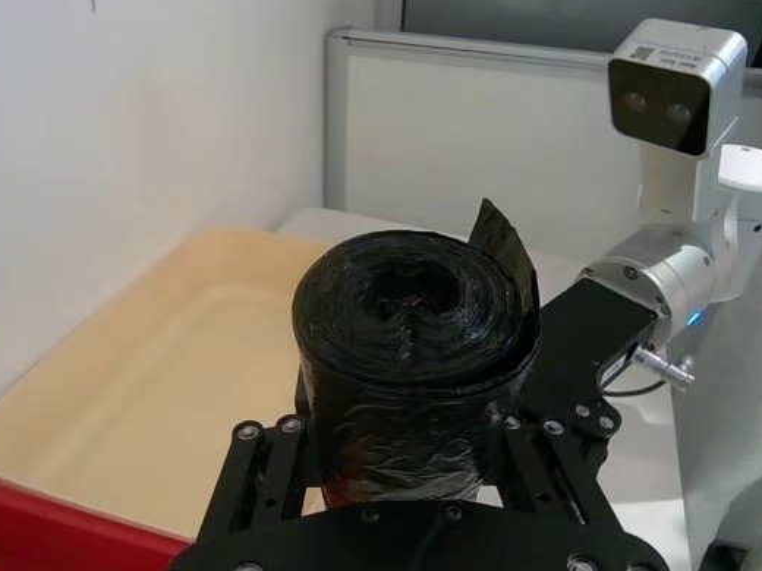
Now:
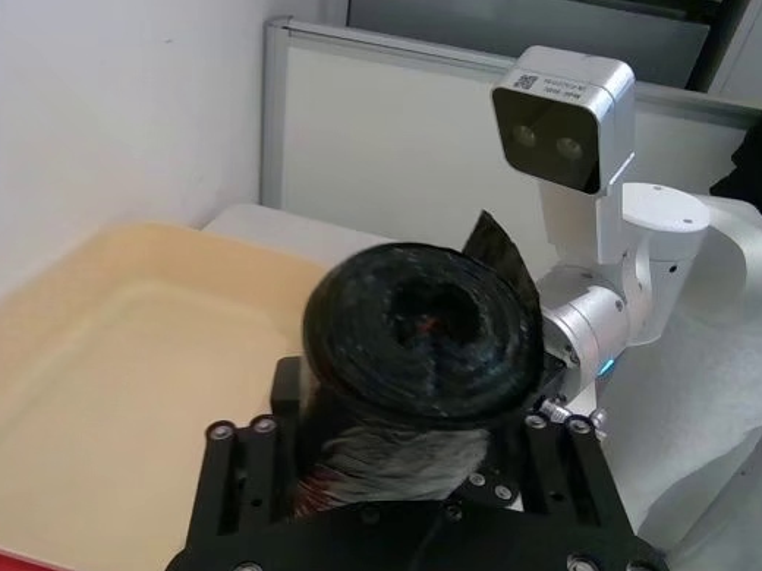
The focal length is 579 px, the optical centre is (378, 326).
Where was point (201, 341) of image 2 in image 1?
[280, 338]
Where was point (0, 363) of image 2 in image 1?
[105, 361]
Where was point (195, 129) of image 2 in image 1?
[265, 139]
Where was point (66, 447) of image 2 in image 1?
[166, 435]
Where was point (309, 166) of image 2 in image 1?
[371, 169]
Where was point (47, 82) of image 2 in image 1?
[140, 103]
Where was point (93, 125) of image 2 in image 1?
[178, 140]
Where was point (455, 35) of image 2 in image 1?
[509, 32]
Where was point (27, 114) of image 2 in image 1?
[124, 133]
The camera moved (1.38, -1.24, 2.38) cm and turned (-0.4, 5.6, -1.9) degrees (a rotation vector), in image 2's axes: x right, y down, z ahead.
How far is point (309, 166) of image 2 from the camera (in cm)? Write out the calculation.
Same point in image 1: (371, 169)
Lens distortion: small
Corrected for the turn = (371, 169) rotated by (0.4, -5.6, 1.9) degrees = (319, 163)
Disparity in x = 319 − 309 = 10 px
Pixels from centre = 319 − 378 = -59 px
Depth = (focal length × move right − pixels from centre × move ahead) / disparity = (579 × 1.38 − (-59) × 2.38) / 10 = (799.02 − (-140.42)) / 10 = 939.44 / 10 = 93.9 cm
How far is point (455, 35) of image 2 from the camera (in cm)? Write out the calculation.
Same point in image 1: (509, 32)
Lens distortion: small
Corrected for the turn = (509, 32) rotated by (0.4, -5.6, 1.9) degrees = (461, 36)
Disparity in x = 461 − 455 = 6 px, too small to triangulate
Estimated depth ≈ 98.2 cm
